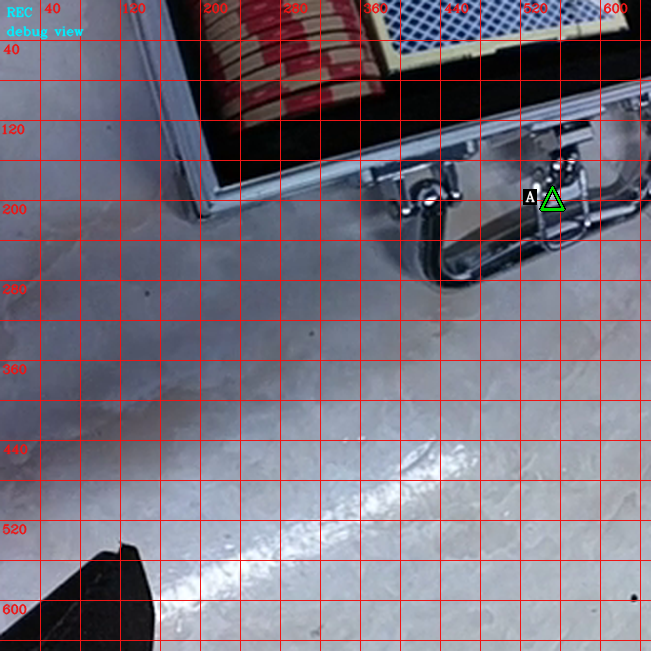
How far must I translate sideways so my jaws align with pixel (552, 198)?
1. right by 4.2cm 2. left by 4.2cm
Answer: 1. right by 4.2cm
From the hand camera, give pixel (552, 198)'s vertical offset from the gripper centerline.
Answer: up by 1.3cm
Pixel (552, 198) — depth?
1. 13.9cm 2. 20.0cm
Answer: 2. 20.0cm
